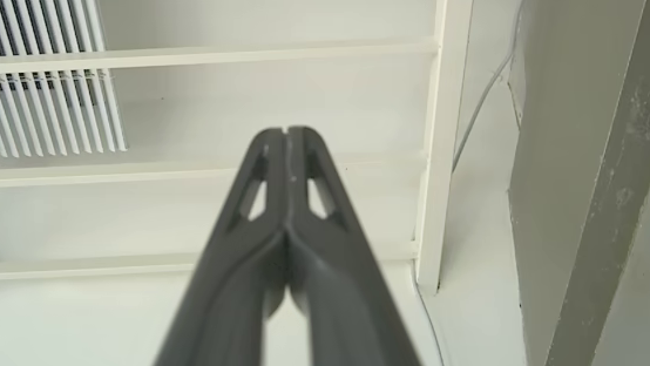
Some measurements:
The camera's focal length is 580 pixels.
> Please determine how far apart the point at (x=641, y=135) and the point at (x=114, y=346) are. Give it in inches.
Estimated: 36.0 inches.
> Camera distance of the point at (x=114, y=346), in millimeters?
Maybe 1067 millimeters.
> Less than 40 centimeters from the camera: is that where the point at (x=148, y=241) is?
no
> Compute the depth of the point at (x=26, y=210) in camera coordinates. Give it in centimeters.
It's about 106.1 centimeters away.
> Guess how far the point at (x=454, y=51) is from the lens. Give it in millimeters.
I'd say 818 millimeters.
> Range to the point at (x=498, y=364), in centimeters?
Somewhere near 109.9 centimeters.
